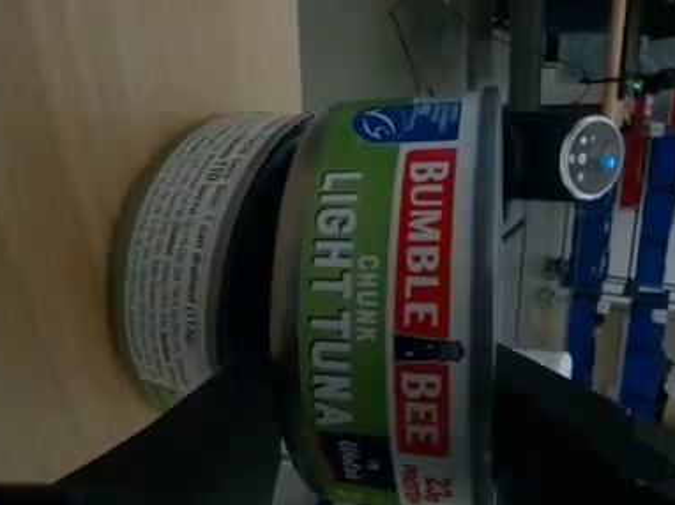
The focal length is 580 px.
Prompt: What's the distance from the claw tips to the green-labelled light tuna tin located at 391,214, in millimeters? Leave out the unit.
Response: 32

